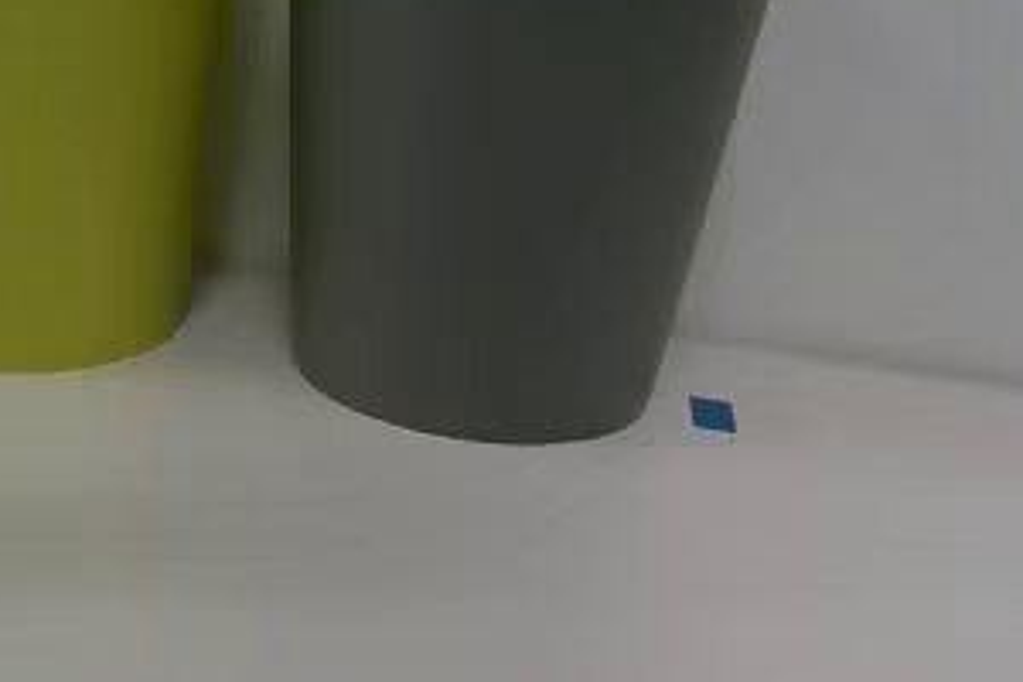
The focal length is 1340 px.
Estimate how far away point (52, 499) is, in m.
0.435
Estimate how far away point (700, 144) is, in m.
0.509
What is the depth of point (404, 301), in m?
0.508
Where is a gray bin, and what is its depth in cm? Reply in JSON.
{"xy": [516, 93], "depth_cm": 46.4}
